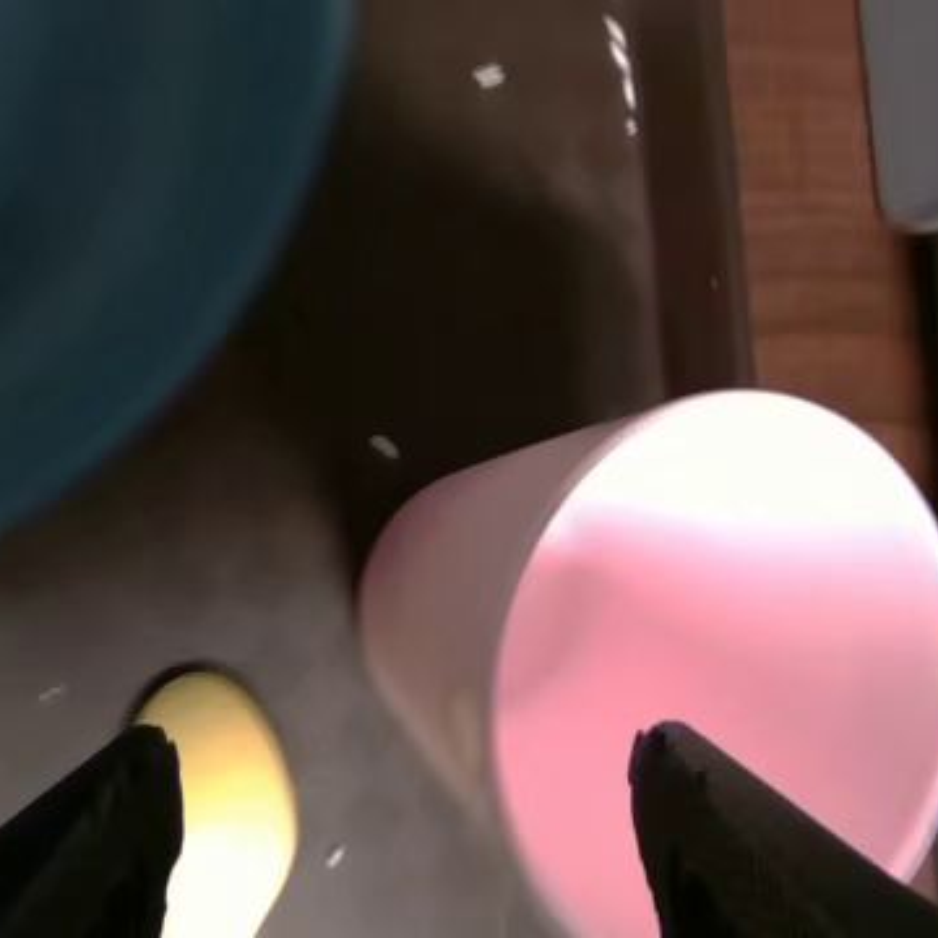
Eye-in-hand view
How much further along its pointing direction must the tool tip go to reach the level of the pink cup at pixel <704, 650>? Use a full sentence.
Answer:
The approach-axis offset between the TCP and the pink cup at pixel <704, 650> is 5.1 cm.
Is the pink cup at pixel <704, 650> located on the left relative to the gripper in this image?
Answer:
no
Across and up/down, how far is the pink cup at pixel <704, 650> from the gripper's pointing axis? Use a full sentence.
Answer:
Aligning the claw with the pink cup at pixel <704, 650> in the gripper's frame takes 5.6 cm to the right and 2.3 cm down.
